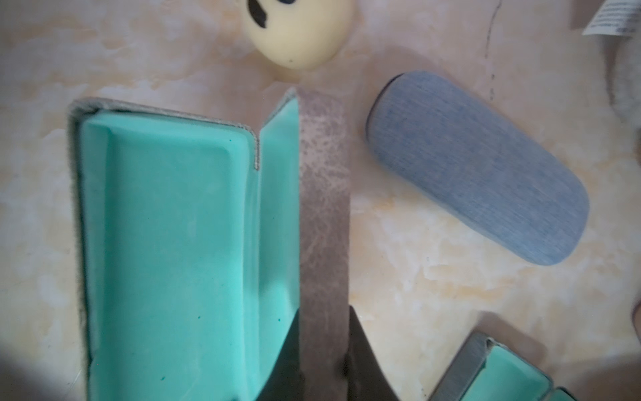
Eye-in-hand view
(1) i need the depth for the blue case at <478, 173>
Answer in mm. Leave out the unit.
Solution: 139
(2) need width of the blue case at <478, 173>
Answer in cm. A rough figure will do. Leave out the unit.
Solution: 7
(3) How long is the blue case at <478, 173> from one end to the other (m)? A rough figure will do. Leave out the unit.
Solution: 0.17
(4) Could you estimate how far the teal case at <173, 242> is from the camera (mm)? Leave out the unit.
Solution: 100
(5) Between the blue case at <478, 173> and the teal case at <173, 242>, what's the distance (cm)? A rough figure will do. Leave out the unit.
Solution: 17
